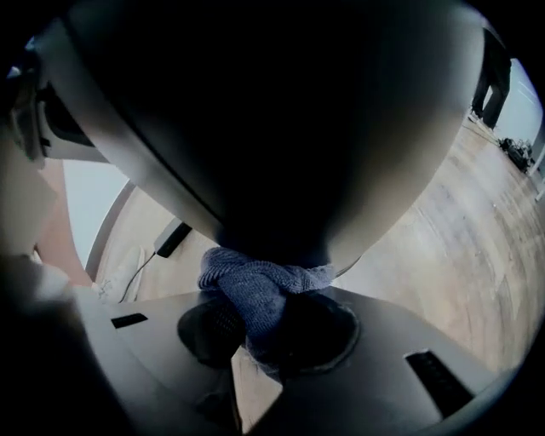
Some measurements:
Distance from camera: which is greater, the spot at pixel (184, 292) or the spot at pixel (325, 275)? -> The spot at pixel (184, 292)
Let me know the depth of the spot at pixel (318, 266). -> Around 9.3 cm
Guess how far the spot at pixel (222, 298) is from the lens. -> Around 7.0 cm
Range to the spot at pixel (381, 256)? -> Around 14.3 cm
How far away from the viewer does the spot at pixel (295, 289) sit? -> Around 7.8 cm
Depth reading at the spot at pixel (278, 278)? -> Around 7.9 cm
